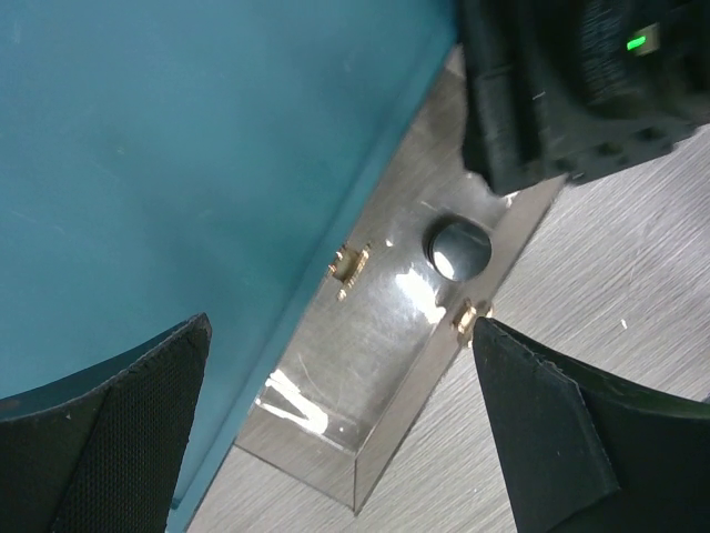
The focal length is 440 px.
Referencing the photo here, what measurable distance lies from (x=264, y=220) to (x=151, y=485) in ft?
0.41

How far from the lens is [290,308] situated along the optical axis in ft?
0.68

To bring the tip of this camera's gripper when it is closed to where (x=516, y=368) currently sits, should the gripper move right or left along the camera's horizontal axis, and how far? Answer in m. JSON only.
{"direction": "right", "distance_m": 0.045}

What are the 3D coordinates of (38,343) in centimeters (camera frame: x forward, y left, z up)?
(22.2, 16.3, -3.8)

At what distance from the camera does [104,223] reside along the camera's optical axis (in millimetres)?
210

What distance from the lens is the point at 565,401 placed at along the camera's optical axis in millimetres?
88

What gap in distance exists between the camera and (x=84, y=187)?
208 mm

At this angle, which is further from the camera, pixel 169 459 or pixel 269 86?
pixel 269 86

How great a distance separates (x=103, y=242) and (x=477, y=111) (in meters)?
0.18

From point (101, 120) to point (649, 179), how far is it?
384mm

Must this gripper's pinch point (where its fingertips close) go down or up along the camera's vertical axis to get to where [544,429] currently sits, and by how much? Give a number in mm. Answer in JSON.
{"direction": "down", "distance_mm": 18}

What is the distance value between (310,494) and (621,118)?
0.38 metres

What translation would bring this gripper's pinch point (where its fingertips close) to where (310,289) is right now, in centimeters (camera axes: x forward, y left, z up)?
(5.8, 1.8, 0.9)

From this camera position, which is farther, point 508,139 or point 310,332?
point 310,332

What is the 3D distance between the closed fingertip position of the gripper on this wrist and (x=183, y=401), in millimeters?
56

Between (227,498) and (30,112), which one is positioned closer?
(30,112)

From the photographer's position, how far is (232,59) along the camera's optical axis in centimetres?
19.6

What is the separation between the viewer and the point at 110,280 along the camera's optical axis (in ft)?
0.70

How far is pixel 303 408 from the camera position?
38.4 centimetres

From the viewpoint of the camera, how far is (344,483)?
15.40 inches

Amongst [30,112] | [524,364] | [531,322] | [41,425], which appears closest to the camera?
[41,425]

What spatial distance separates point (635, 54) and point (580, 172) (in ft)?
0.20

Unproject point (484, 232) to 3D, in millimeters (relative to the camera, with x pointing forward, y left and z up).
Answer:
(327, -96, 27)

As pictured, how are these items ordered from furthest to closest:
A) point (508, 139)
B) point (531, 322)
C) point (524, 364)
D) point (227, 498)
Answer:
point (227, 498) > point (531, 322) > point (508, 139) > point (524, 364)

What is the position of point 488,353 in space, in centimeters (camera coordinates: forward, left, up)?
(13.4, -4.1, -2.6)

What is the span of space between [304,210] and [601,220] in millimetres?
270

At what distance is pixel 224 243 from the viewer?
0.682 ft
